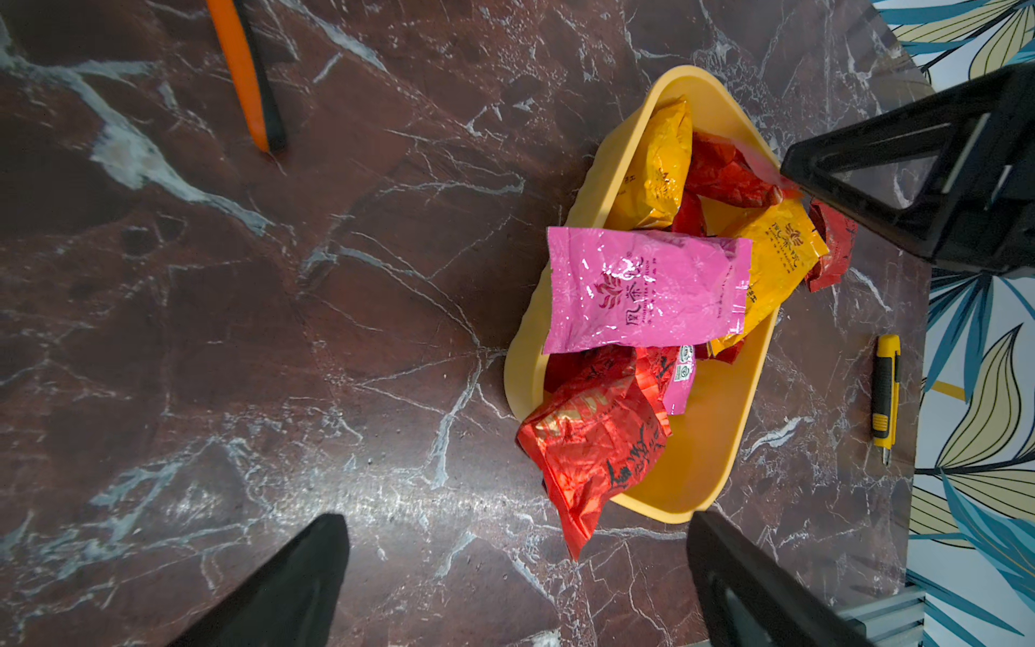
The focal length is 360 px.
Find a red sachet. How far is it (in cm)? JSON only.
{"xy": [594, 434], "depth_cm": 15.6}
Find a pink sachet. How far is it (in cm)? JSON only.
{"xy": [644, 288], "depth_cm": 16.7}
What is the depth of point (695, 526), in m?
0.09
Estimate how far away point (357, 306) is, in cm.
19.7
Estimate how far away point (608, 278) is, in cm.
16.3
